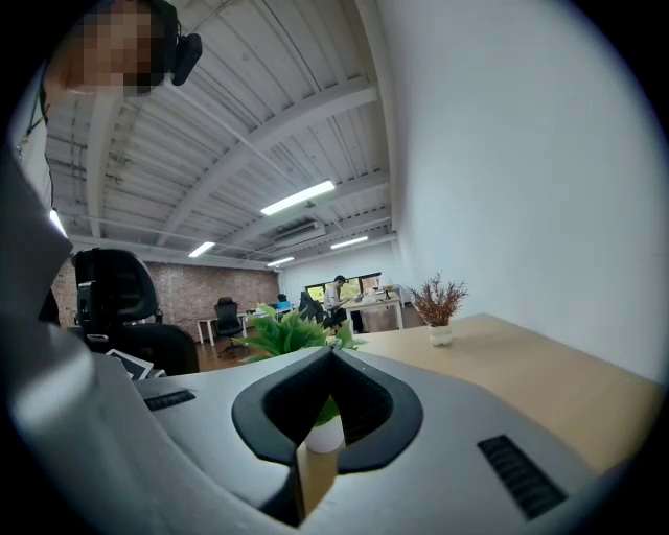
Query: I want to know how far the spot at pixel x=322, y=125 is from the camera. Measure in m. Digits only.
Result: 1.65
Query: Looking at this photo, what's the depth of the spot at pixel x=423, y=356, in m? Digits only.
Result: 0.48
Query: Find the distance between the spot at pixel x=341, y=139 and the spot at pixel x=402, y=129. Measure in m. Digits only.
Result: 0.95
